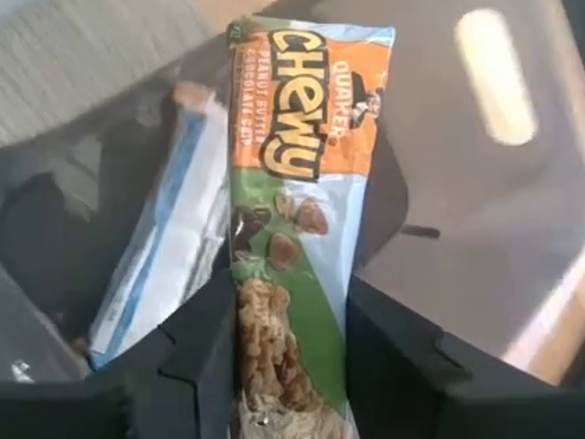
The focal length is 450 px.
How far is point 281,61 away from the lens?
0.317 feet

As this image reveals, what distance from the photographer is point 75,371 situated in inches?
6.03

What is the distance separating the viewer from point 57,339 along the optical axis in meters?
0.149

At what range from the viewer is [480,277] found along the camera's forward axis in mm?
299

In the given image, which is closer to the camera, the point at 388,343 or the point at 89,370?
the point at 388,343

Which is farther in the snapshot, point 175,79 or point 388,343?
point 175,79

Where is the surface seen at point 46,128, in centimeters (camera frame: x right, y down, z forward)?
(-8.4, -3.1, 14.5)

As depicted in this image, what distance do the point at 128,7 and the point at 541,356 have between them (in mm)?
355

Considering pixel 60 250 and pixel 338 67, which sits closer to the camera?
pixel 338 67

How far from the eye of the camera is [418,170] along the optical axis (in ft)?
0.851

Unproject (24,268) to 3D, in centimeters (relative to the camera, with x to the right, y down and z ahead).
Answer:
(-9.1, 1.7, 14.2)

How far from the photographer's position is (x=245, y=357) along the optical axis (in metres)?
0.090

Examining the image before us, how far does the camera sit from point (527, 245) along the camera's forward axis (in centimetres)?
33.0

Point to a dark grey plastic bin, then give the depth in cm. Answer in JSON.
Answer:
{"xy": [518, 243], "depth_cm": 32.4}

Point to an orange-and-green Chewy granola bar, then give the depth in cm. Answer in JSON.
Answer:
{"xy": [292, 217], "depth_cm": 9.3}

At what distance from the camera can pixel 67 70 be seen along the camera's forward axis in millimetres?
149

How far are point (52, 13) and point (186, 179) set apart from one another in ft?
0.237

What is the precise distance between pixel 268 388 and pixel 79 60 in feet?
0.425

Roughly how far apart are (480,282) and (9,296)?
26.6 cm
